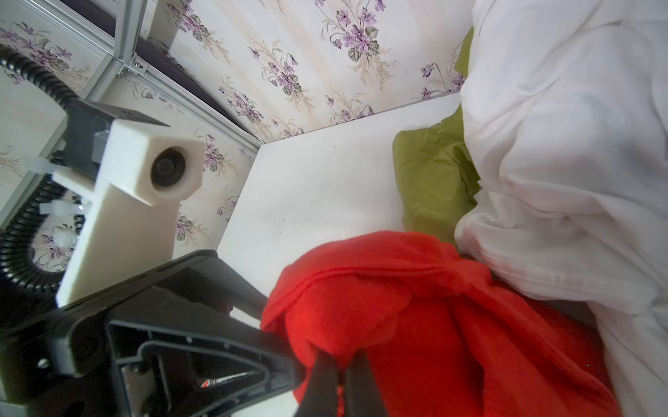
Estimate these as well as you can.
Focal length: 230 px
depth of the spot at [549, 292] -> 17.0 centimeters
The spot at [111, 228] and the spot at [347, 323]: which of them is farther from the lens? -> the spot at [111, 228]
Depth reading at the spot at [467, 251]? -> 22.0 centimeters
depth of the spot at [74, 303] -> 9.8 centimeters
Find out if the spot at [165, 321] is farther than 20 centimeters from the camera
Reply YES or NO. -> NO
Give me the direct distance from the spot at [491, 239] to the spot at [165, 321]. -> 22.2 centimeters
